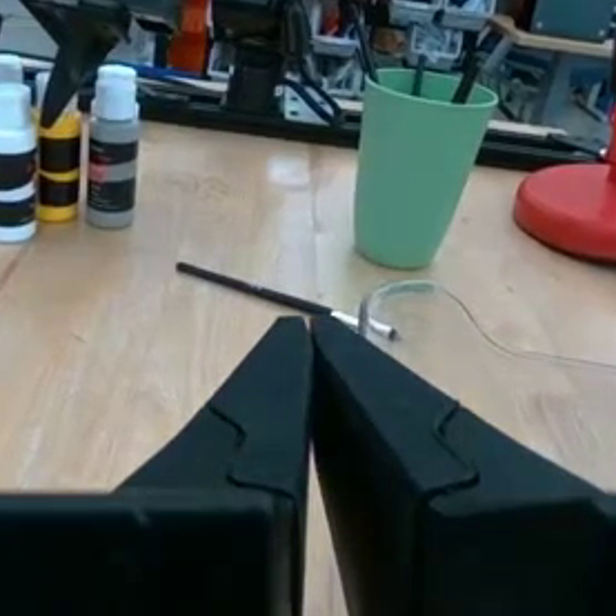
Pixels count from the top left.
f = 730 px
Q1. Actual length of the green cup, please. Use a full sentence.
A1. In the real world, the longest dimension of the green cup is about 13.7 centimeters.

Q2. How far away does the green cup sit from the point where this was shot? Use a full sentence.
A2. In this image, the depth of the green cup is roughly 45.0 centimeters.

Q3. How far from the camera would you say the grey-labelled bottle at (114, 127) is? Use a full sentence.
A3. From the lens, the grey-labelled bottle at (114, 127) is about 48.0 centimeters away.

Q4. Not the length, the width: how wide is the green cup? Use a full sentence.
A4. Measured across, the green cup comes to 7.4 centimeters.

